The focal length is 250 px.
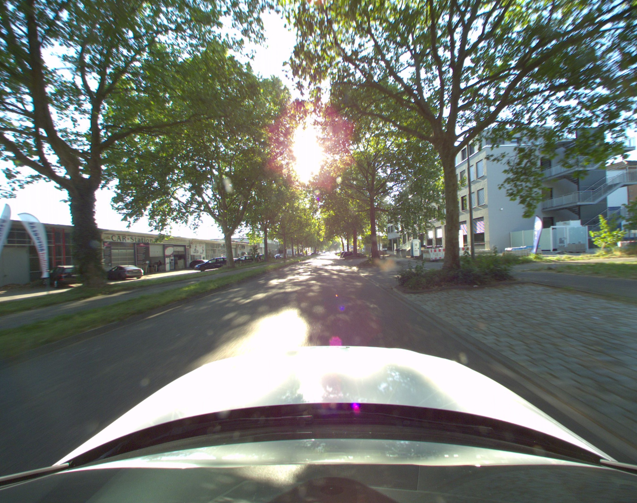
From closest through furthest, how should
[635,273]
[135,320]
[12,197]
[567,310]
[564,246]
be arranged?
[567,310] < [135,320] < [635,273] < [12,197] < [564,246]

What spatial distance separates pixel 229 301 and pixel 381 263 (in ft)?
57.0

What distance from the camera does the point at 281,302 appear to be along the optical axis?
7.67 meters

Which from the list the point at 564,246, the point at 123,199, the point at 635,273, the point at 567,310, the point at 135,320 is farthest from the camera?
the point at 564,246

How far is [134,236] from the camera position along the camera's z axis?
107 feet

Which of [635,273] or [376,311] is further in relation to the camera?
[635,273]

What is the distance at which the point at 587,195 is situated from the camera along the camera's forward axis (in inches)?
902

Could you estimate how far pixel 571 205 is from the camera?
23.9 m

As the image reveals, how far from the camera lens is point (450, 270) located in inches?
364

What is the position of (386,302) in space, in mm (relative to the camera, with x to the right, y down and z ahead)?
(2015, 1489, 7324)

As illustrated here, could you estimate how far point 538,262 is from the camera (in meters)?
14.9

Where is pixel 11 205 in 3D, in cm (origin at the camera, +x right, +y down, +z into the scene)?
(-1036, -155, 877)

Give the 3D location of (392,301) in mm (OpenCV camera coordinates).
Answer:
(2247, 1502, 7515)

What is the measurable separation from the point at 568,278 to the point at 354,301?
7.64 m

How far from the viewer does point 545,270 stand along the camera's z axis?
10557 mm

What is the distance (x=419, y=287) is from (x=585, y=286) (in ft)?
14.3

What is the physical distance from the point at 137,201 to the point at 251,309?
19.6 meters

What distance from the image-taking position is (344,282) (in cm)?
1271

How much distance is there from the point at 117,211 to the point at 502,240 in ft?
119

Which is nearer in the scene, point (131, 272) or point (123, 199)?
point (123, 199)

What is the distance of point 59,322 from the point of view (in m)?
5.50

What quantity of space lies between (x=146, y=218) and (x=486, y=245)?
123 ft
